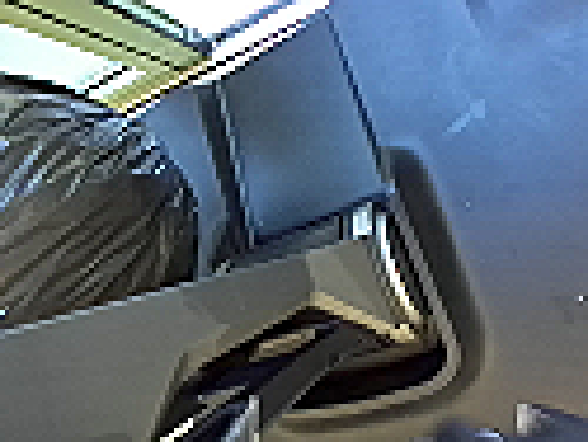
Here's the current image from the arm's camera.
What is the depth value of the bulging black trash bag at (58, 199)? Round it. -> 0.26 m.
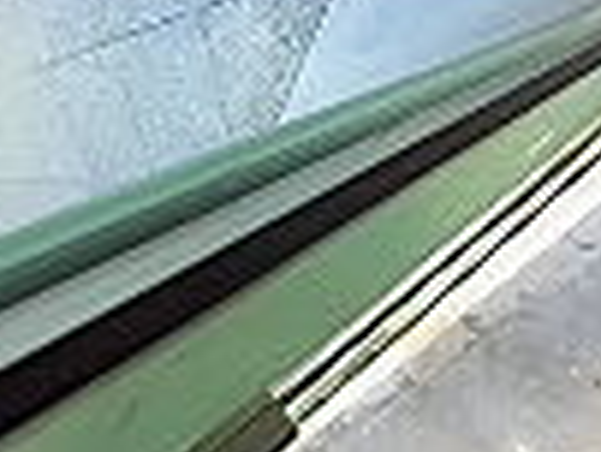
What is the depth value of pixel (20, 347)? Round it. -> 0.15 m.
